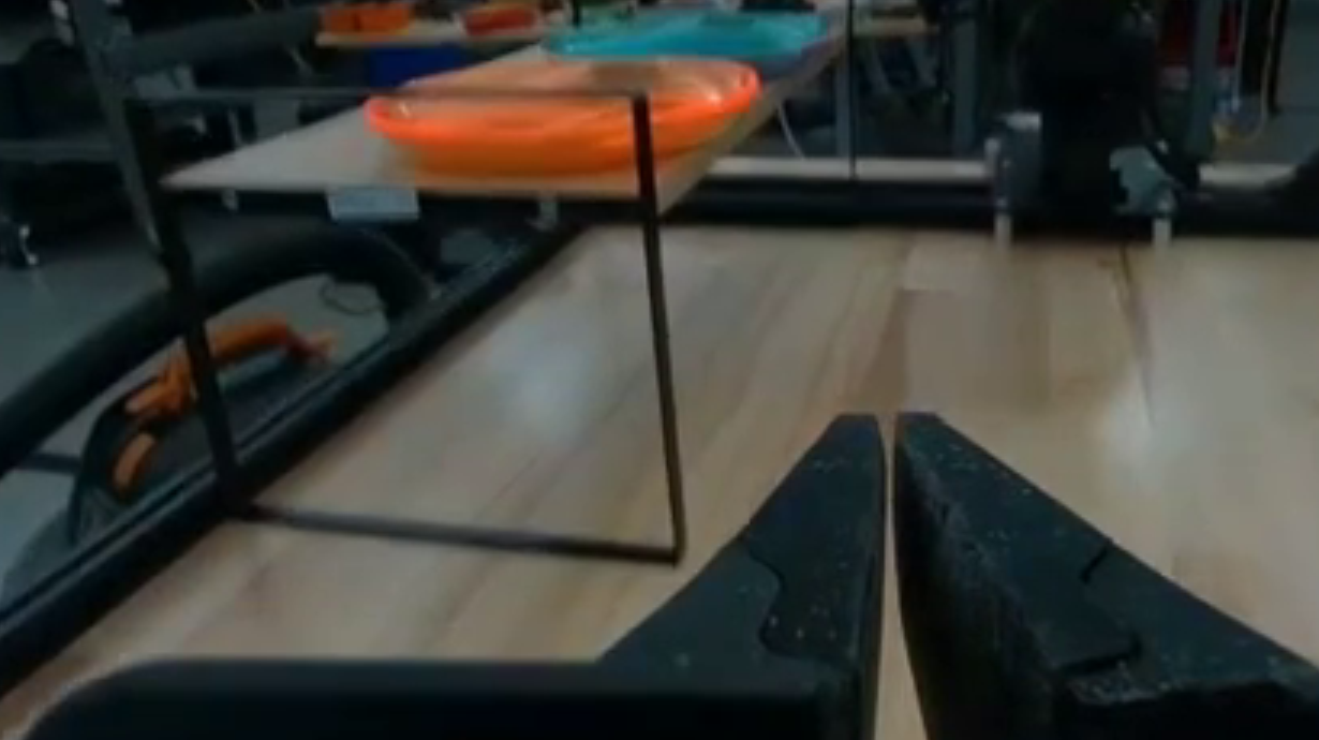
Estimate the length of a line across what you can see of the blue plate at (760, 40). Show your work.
Real span ≈ 14.4 cm
Opposite edges: (545, 45), (815, 45)
Span in pixels = 815 − 545 = 270 px
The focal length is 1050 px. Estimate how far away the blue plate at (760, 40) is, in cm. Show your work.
Depth = focal length × real span ÷ span in pixels = 1050 × 14.4 ÷ 270 = 56.0 cm
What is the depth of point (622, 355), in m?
0.575
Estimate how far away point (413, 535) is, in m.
0.424
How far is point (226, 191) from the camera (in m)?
0.384
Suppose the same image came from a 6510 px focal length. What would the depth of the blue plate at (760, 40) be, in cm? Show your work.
Depth = focal length × real span ÷ span in pixels = 6510 × 14.4 ÷ 270 = 347.2 cm
